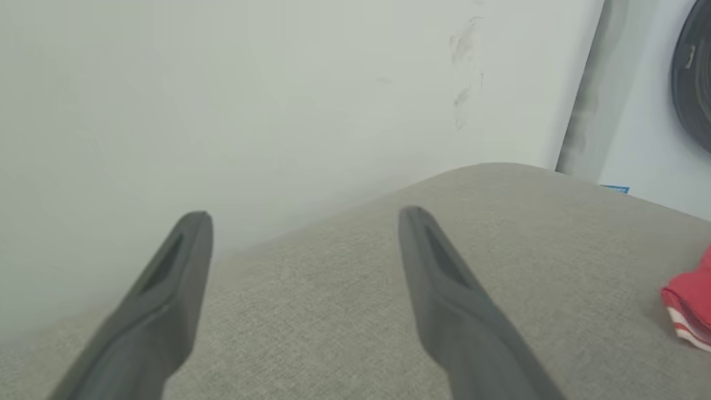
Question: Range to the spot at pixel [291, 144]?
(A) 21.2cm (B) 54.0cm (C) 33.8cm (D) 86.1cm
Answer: (B)

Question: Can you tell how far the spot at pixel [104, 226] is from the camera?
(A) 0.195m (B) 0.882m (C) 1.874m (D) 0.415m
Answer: (D)

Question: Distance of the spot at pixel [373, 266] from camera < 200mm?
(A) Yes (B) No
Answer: (B)

